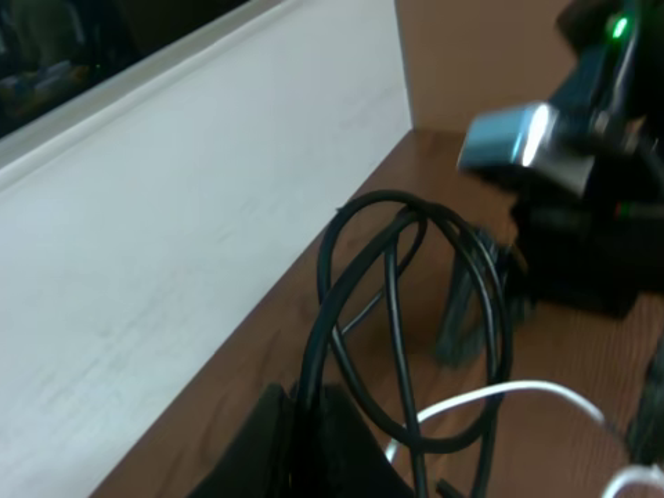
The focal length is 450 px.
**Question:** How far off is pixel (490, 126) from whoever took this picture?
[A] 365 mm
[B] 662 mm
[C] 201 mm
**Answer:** [C]

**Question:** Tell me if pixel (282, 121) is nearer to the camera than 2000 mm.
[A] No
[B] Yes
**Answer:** [B]

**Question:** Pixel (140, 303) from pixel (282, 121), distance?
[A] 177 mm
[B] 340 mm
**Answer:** [B]

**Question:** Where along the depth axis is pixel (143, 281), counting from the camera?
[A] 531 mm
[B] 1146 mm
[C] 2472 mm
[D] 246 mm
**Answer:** [A]

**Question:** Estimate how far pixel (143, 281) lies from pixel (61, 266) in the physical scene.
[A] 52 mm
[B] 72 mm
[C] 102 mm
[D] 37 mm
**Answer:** [C]

